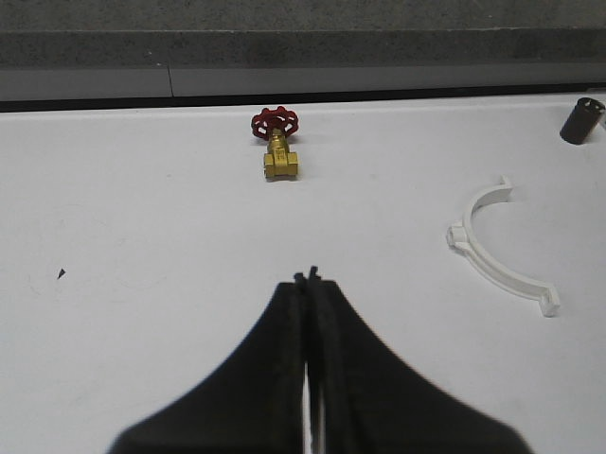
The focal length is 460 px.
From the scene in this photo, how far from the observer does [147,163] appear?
0.486m

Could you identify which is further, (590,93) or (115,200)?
(590,93)

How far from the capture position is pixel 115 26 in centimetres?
48.5

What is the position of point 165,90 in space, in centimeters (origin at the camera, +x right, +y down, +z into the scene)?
(-16.2, -13.5, 54.4)

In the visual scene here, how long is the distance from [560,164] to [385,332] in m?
0.303

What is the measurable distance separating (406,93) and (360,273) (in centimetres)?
29.2

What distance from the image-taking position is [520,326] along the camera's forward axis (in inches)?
15.01

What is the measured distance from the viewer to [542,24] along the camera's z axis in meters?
0.545

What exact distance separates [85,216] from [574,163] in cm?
51.5

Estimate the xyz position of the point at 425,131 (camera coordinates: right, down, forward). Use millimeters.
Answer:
(144, -88, 552)

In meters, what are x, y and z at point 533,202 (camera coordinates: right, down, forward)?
(0.235, -0.003, 0.479)

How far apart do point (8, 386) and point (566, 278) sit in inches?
17.83

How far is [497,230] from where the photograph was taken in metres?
0.453

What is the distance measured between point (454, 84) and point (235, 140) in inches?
11.54

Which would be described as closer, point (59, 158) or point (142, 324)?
point (142, 324)

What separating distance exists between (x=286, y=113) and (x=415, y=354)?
10.87 inches

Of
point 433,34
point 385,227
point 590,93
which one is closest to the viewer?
point 385,227

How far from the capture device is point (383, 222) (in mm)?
452

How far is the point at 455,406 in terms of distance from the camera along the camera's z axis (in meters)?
0.067

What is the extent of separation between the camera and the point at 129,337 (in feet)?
1.163

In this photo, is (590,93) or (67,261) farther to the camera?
(590,93)

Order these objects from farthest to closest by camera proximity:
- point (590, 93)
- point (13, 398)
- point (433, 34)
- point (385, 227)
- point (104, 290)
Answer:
point (590, 93) → point (433, 34) → point (385, 227) → point (104, 290) → point (13, 398)

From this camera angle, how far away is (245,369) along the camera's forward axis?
78 millimetres
